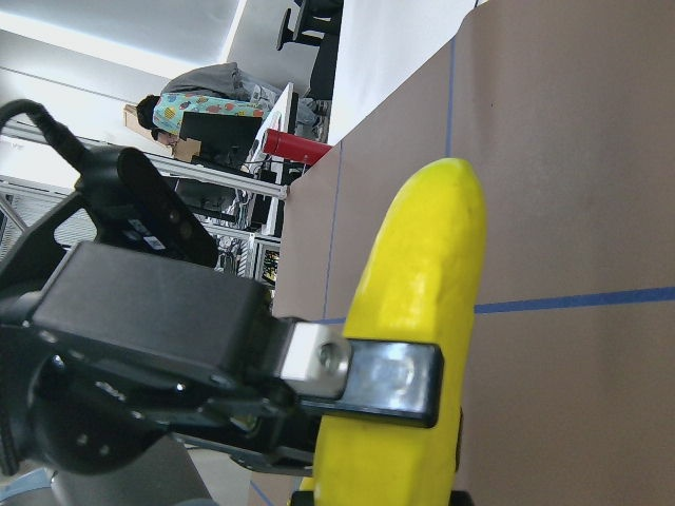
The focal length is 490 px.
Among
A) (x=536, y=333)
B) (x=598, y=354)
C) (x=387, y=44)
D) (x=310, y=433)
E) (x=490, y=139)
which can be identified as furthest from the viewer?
(x=387, y=44)

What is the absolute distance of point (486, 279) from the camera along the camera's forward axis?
1.788 ft

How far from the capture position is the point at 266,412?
145 mm

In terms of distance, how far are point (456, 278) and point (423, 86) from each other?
67.2cm

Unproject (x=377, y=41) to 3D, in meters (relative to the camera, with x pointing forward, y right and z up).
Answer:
(1.260, 0.101, 0.544)

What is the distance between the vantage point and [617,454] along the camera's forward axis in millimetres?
371

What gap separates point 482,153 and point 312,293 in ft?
1.876

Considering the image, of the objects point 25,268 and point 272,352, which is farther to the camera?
point 25,268

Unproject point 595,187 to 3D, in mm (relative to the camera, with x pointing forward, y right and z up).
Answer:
(432, 229, 57)

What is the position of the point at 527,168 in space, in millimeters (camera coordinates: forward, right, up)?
(515, 201, 88)

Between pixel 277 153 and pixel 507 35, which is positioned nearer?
pixel 507 35

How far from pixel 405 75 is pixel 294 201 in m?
0.447

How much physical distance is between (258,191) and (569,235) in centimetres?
103.2

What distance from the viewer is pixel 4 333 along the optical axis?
0.545 ft

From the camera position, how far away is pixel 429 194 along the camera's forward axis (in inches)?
6.62

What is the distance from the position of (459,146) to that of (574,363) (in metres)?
0.326

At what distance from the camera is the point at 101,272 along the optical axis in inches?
5.65

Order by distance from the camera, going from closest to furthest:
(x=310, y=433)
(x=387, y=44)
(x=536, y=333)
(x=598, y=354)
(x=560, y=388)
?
1. (x=310, y=433)
2. (x=598, y=354)
3. (x=560, y=388)
4. (x=536, y=333)
5. (x=387, y=44)

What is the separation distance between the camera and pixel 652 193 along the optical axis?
0.382 metres

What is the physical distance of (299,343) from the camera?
0.133 meters

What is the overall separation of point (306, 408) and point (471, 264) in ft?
0.229

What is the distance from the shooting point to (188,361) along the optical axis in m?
0.126

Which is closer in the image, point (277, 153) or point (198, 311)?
point (198, 311)
